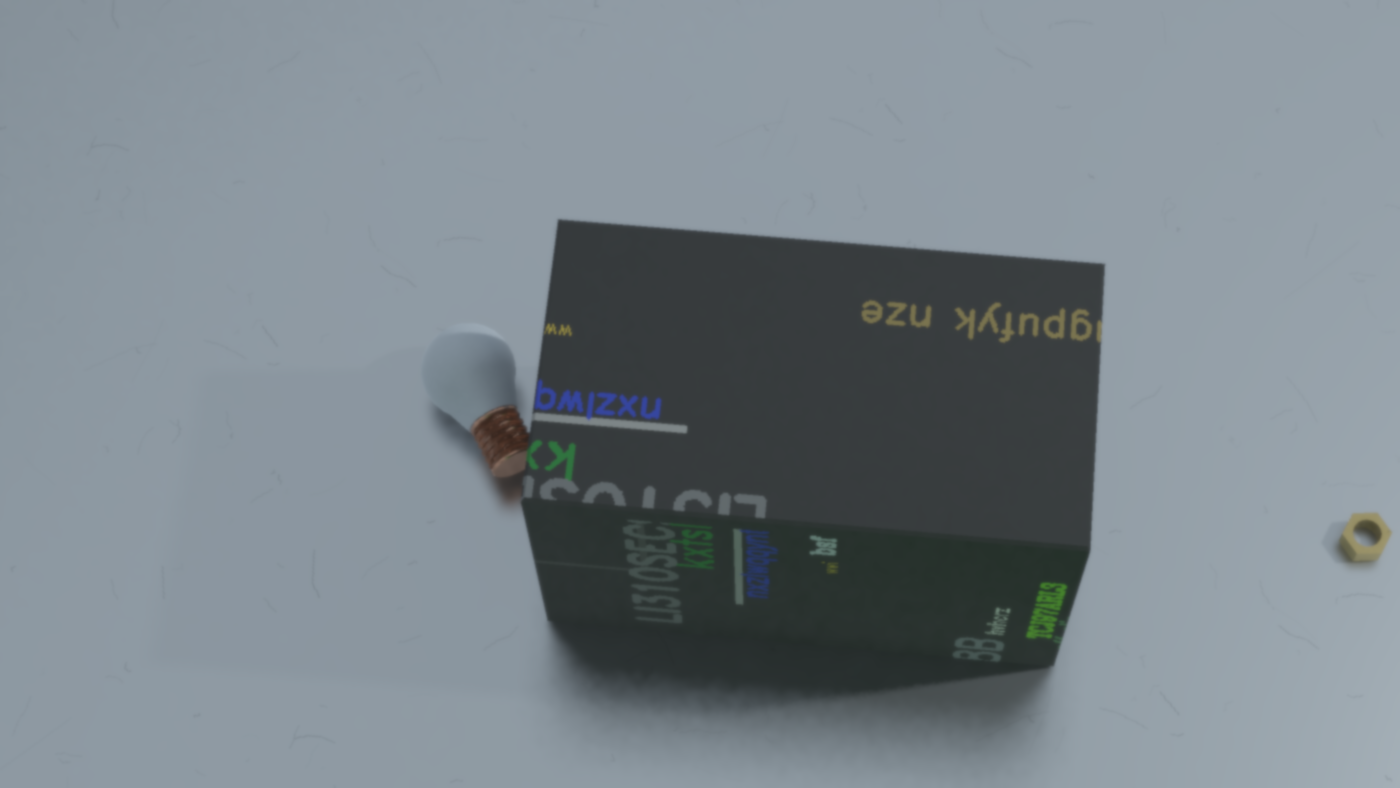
Query: Tell me how far into the scene the nut at pixel (1375, 527) sits, measured from the camera.
Result: 63.8 centimeters.
Query: Depth estimate for the bulb at pixel (478, 391), please.
Result: It's about 63.8 centimeters away.
Query: State how much farther from the camera the surface at (799, 208) is than the surface at (763, 473).
Result: Just about 10.9 centimeters.
Query: Give me the depth of the box at pixel (814, 441).
Result: 56.8 centimeters or so.
